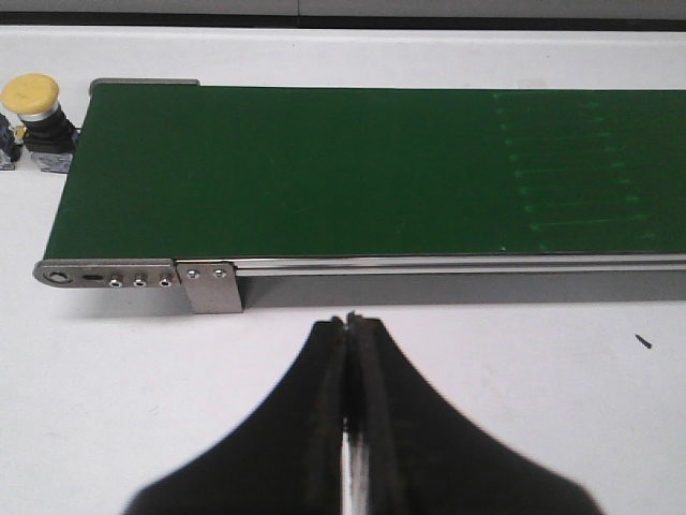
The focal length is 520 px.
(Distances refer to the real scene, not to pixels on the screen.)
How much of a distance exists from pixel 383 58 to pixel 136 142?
0.885ft

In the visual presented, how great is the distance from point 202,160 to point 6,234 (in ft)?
0.552

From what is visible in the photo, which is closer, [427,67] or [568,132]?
[568,132]

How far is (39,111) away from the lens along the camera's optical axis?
0.369m

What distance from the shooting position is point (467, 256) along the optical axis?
0.328 m

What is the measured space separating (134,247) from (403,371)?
26.3cm

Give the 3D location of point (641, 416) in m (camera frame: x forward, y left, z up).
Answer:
(0.350, -0.197, -0.121)

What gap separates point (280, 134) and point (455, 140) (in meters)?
0.125

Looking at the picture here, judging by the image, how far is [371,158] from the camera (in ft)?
1.202

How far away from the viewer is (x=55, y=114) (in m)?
0.383

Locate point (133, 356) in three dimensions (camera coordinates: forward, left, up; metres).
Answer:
(0.352, 0.140, -0.082)

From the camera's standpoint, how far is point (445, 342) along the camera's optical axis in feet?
1.222

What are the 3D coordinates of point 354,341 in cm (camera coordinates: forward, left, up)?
(10.9, -0.2, -2.2)

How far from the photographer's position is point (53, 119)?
1.263 ft

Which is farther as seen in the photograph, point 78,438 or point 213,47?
point 213,47

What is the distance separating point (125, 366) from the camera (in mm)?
348

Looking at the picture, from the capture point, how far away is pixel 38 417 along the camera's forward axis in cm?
32.7

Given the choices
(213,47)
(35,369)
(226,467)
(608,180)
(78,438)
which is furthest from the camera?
(213,47)

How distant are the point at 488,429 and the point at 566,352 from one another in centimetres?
8.5

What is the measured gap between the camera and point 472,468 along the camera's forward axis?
0.065m

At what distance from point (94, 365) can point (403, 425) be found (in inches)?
12.86

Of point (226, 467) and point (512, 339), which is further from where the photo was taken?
point (512, 339)

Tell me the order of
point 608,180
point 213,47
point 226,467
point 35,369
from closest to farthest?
point 226,467
point 35,369
point 608,180
point 213,47
